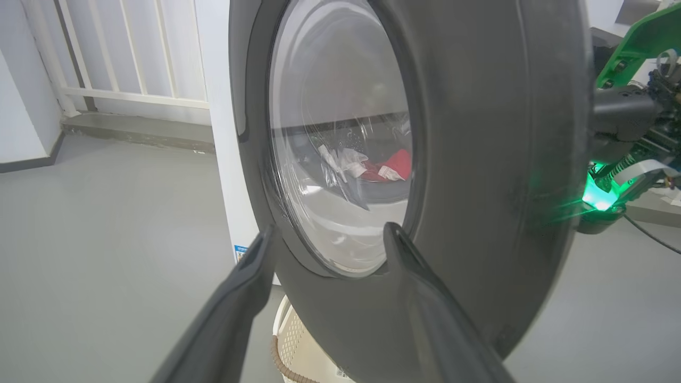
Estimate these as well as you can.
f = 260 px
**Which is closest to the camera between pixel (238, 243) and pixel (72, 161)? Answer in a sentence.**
Of pixel (238, 243) and pixel (72, 161), the shallower in depth is pixel (238, 243).

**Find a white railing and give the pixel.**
(132, 52)

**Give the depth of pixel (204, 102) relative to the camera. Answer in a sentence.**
The camera is separated from pixel (204, 102) by 132.8 centimetres.

